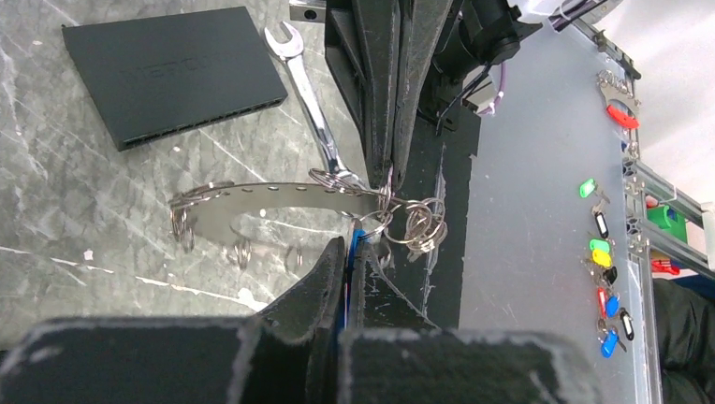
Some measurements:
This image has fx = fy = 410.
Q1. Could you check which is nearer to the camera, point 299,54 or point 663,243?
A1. point 299,54

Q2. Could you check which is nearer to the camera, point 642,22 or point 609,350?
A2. point 609,350

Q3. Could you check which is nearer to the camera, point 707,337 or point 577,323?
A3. point 577,323

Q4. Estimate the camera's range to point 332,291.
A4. 3.7 inches

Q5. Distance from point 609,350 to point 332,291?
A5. 26.6 inches

